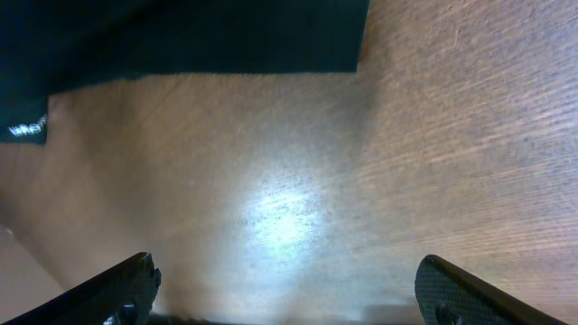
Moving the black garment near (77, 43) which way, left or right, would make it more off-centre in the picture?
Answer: left
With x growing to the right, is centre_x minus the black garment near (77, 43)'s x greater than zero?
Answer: yes
